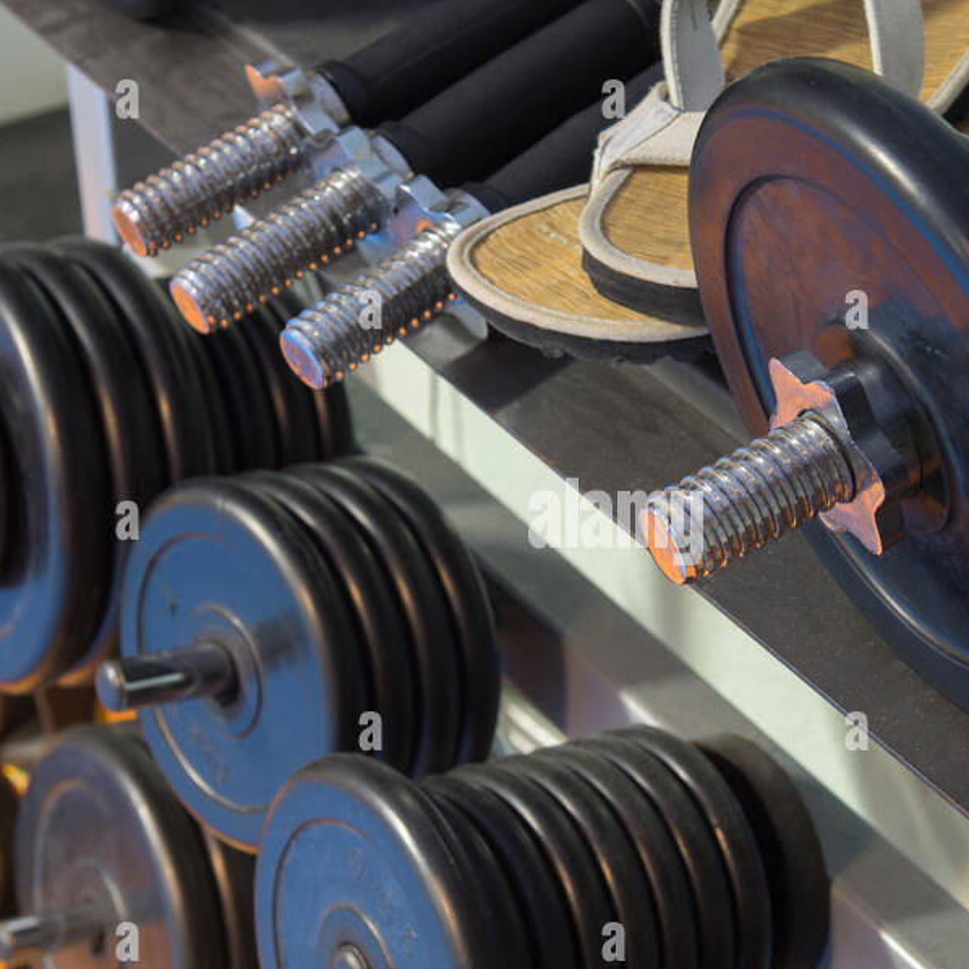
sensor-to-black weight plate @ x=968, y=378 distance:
36 inches.
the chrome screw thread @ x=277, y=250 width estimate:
1 inch.
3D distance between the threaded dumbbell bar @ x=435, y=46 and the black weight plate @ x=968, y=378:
15 inches.
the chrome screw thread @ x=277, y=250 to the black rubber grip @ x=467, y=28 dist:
6 inches.
